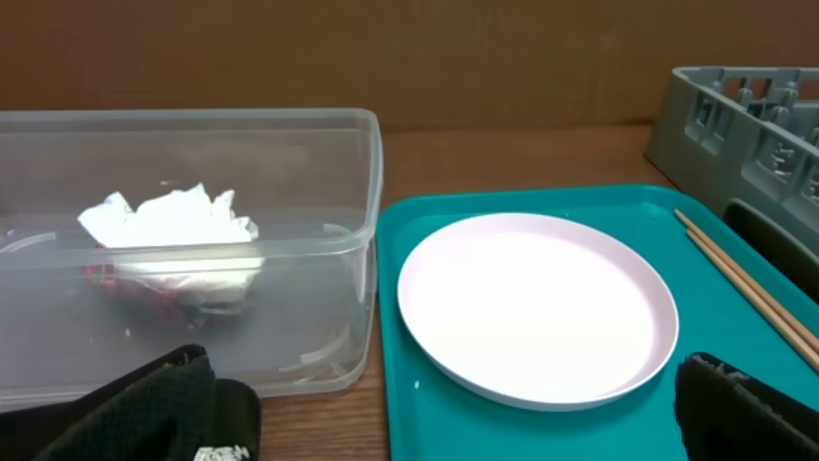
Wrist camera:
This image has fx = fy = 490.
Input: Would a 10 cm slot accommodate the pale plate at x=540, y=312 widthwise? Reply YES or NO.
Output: NO
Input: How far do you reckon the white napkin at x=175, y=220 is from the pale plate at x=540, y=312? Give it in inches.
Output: 10.1 in
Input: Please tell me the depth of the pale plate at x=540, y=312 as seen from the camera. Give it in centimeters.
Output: 33.7 cm
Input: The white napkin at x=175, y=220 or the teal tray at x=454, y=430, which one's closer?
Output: the teal tray
